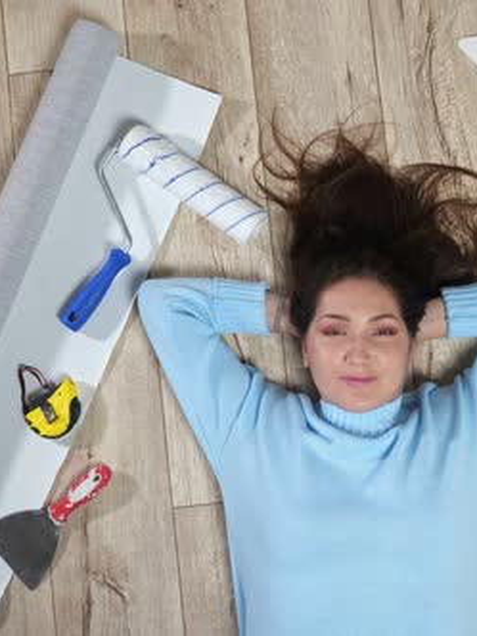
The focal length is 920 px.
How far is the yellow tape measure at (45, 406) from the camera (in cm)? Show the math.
Edge pixels: (38, 368), (38, 436)
True span ≈ 11.3 cm
Span in the image = 436 − 368 = 68 px
Distance = focal length × true span ÷ span in the image = 920 × 11.3 ÷ 68 = 152.9 cm
